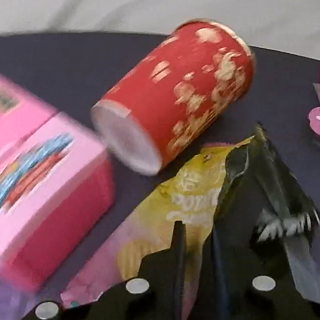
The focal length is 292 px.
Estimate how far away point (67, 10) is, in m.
0.376
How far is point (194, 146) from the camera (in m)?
0.189
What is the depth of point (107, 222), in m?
0.147
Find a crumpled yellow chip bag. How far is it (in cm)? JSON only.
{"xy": [180, 199], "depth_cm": 13.9}
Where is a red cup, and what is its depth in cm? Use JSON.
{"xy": [180, 95], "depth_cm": 14.1}
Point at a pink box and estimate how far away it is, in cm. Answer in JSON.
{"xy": [10, 170], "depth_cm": 10.4}
